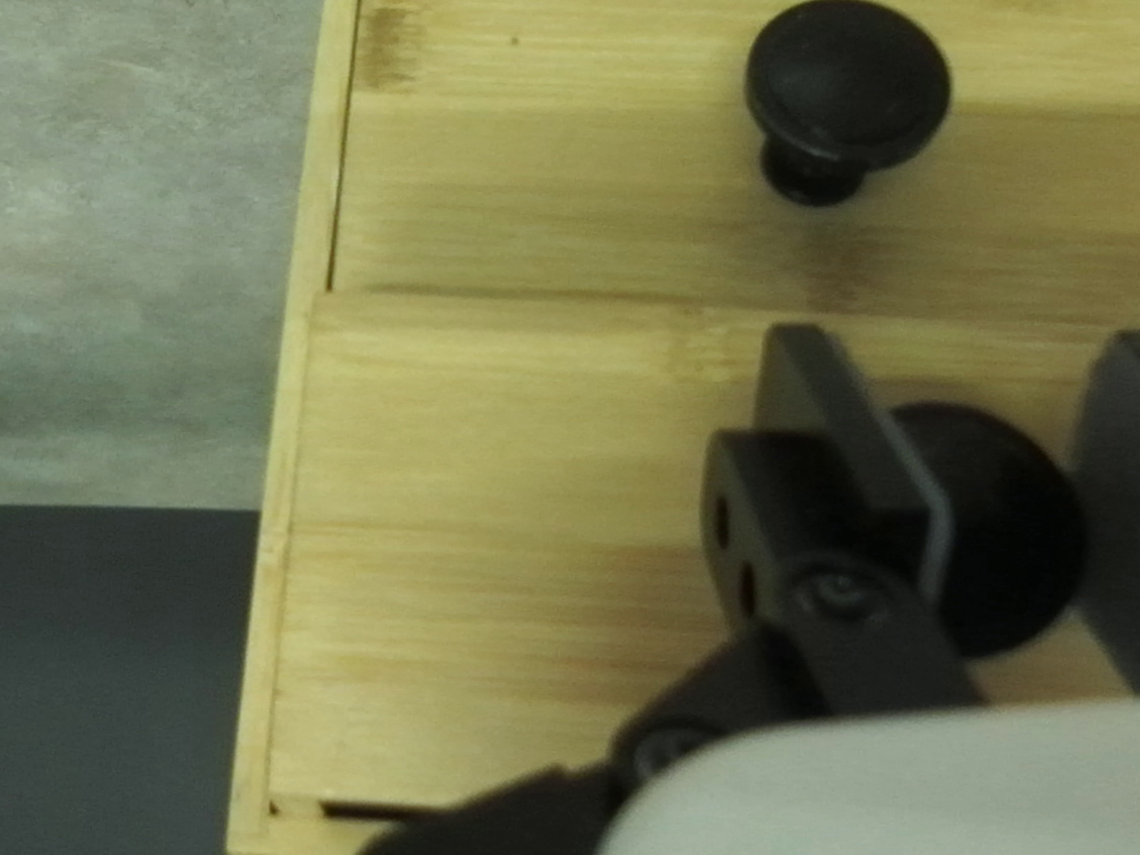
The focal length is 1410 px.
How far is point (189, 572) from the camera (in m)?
0.603
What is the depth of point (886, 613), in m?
0.112
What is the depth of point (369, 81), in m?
0.248
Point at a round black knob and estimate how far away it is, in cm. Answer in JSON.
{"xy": [998, 526], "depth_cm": 16.2}
